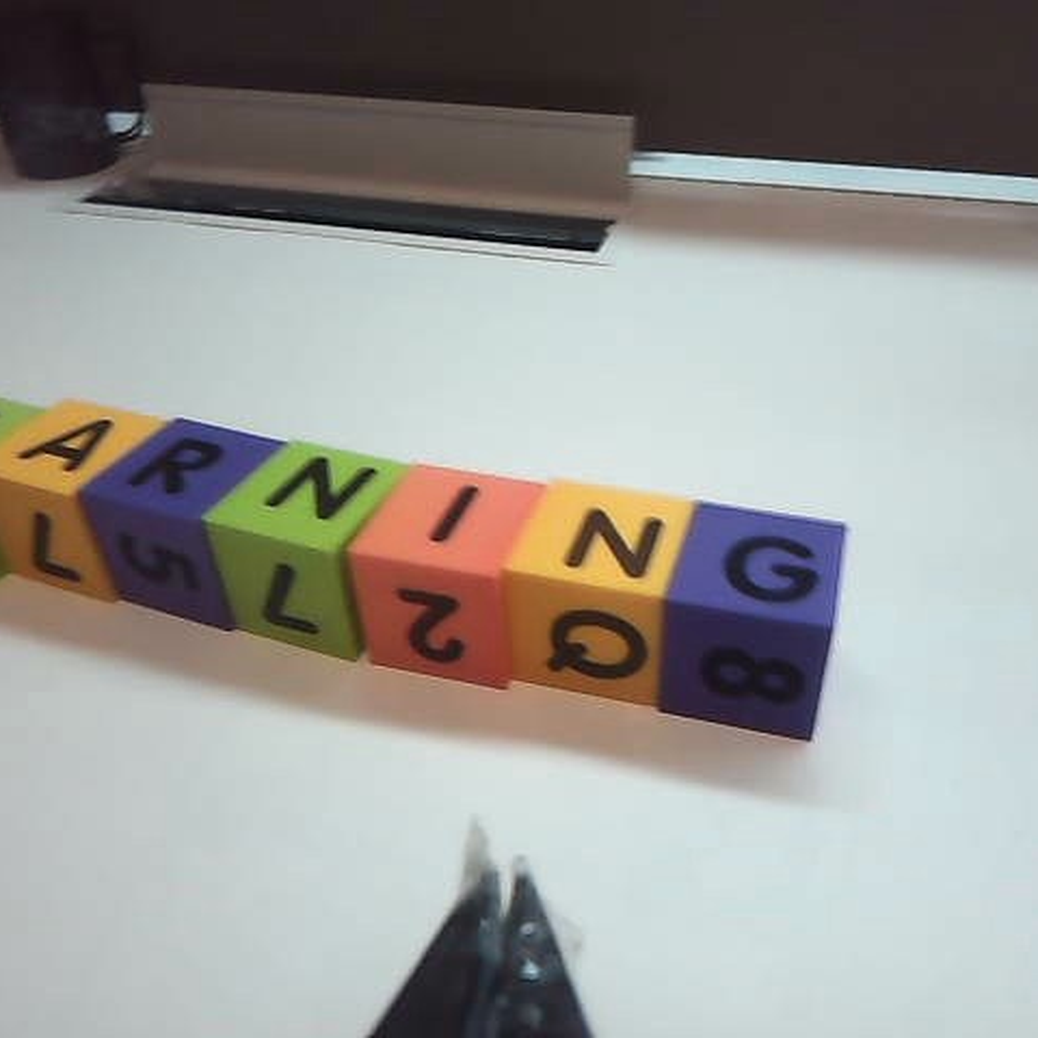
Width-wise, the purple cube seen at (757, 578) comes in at 4.8 centimeters.
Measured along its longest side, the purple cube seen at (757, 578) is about 6.9 centimeters.
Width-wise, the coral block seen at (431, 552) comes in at 5.1 centimeters.
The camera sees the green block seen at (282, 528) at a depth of 31.8 centimeters.
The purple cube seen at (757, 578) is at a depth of 29.9 centimeters.
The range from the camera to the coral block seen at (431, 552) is 30.8 centimeters.
